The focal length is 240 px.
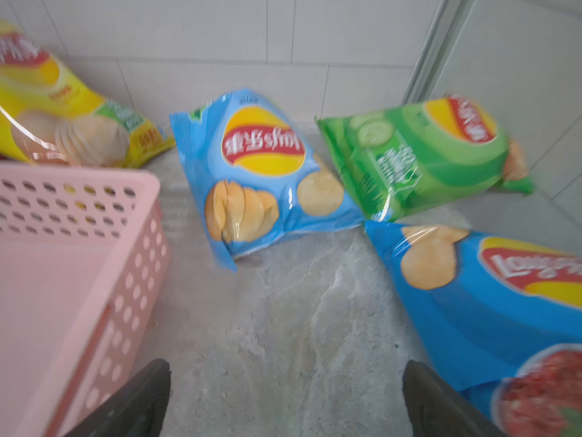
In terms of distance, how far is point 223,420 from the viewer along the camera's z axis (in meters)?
0.152

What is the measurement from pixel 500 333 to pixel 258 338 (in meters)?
0.152

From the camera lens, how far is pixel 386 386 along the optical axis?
0.557 ft

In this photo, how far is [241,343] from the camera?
0.601 feet

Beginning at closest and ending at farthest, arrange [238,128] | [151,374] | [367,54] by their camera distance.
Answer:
[151,374], [238,128], [367,54]

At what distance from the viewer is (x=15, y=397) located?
0.503ft

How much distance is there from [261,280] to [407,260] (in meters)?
0.122

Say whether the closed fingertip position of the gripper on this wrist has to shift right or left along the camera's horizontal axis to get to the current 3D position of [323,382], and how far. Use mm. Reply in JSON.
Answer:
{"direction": "right", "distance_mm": 24}

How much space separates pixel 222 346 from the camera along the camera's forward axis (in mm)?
181

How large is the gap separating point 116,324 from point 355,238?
211 millimetres

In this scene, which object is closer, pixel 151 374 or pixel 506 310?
pixel 151 374

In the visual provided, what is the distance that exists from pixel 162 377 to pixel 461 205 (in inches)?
13.47

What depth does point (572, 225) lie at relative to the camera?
0.235 meters

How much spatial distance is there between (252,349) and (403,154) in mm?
215

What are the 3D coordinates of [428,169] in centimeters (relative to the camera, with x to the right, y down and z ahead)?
(13.1, -4.3, 23.8)

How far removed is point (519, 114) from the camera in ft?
0.919

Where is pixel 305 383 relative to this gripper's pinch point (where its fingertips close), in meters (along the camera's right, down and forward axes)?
(0.011, 0.054, 0.075)

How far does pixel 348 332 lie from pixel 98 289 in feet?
0.555

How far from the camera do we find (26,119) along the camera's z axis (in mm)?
203

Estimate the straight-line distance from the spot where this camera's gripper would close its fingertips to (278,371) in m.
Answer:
0.094

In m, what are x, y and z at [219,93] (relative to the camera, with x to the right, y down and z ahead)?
(-0.113, -0.183, 0.392)

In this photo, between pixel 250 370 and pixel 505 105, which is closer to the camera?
pixel 250 370

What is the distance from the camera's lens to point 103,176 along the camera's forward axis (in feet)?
0.567

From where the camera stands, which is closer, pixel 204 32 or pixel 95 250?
pixel 95 250

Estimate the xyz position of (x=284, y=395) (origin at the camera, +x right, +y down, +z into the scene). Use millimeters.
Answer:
(-5, 113, 163)

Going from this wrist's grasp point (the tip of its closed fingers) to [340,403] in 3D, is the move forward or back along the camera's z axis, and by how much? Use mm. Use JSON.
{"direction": "forward", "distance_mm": 69}

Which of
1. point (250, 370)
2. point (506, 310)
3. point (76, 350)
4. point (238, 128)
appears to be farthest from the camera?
point (238, 128)
